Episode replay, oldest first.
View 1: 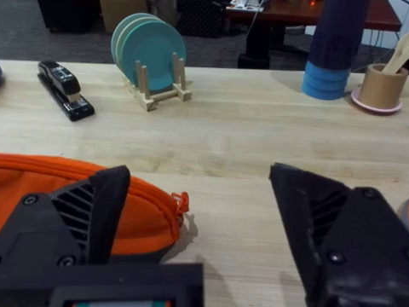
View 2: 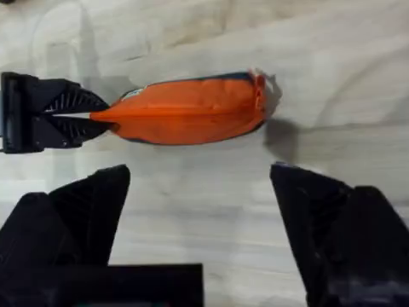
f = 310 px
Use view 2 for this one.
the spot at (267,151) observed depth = 1.3 ft.
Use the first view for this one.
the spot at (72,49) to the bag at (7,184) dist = 9.7 ft.
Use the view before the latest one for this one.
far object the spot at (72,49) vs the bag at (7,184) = The spot at (72,49).
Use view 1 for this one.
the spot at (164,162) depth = 1.4 ft.
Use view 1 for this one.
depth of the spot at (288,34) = 10.0 ft.
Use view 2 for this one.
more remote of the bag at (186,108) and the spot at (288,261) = The spot at (288,261).
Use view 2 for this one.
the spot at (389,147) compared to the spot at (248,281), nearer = The spot at (389,147).
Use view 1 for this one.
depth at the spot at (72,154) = 1.4 ft.
